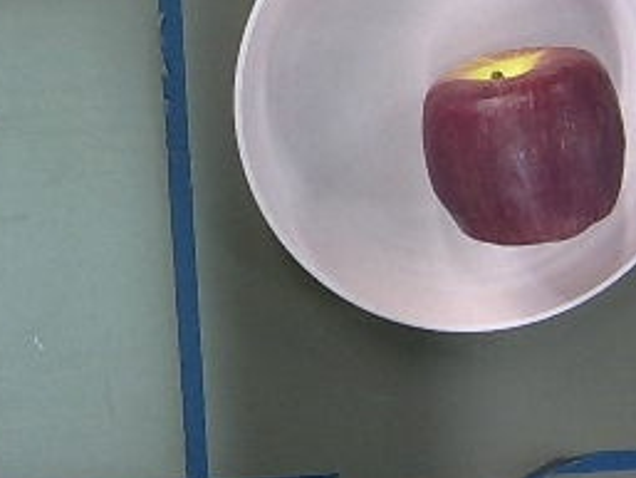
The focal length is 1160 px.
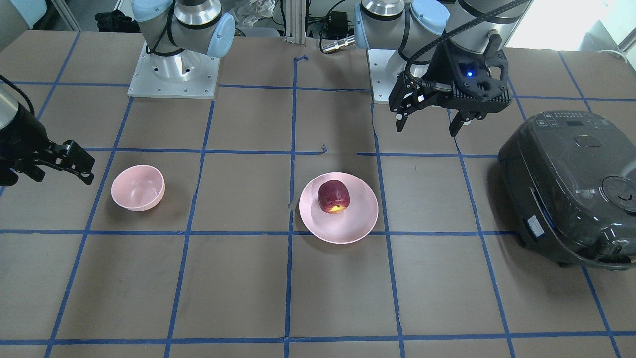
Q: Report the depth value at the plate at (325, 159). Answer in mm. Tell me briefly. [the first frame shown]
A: It's roughly 490 millimeters from the lens.
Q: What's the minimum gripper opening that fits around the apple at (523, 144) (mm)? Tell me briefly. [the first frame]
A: Around 73 millimeters across.
